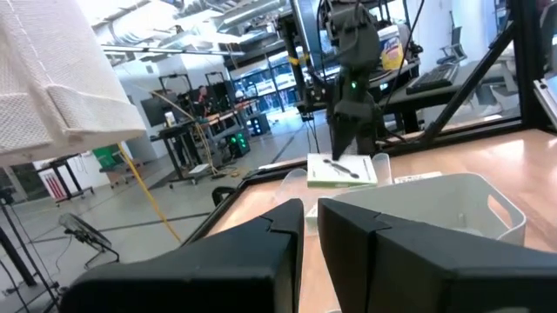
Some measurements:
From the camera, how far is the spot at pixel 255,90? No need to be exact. The camera is 4.7 m from the spot at pixel 255,90.
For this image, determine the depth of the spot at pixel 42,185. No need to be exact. Maybe 4.6 m.
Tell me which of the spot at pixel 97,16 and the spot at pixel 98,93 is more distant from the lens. The farther one is the spot at pixel 97,16.
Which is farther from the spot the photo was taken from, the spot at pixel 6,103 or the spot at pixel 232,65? The spot at pixel 232,65 lies farther out.
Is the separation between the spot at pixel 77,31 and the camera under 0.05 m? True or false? false
